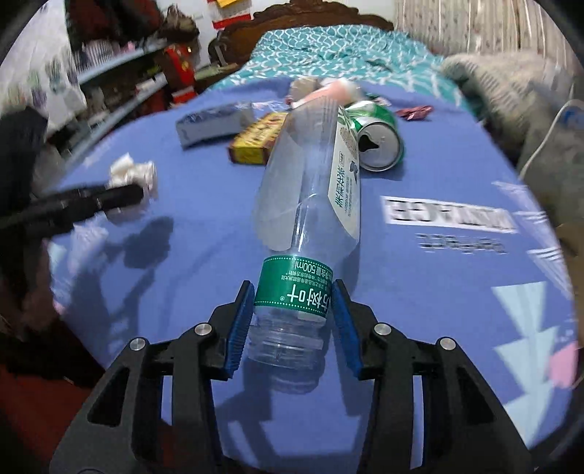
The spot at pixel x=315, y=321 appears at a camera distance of 0.103 m.
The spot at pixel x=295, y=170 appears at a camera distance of 0.135 m.
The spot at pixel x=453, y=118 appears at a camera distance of 0.339 m.
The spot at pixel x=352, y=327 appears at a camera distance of 0.080 m.
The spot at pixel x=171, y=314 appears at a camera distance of 0.149 m.
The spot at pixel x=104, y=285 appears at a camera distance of 0.167 m.
